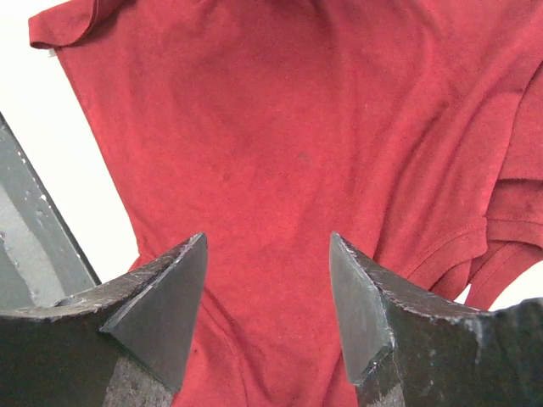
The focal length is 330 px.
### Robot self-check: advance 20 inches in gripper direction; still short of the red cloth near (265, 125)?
no

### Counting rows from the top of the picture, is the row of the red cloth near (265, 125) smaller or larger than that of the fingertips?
smaller

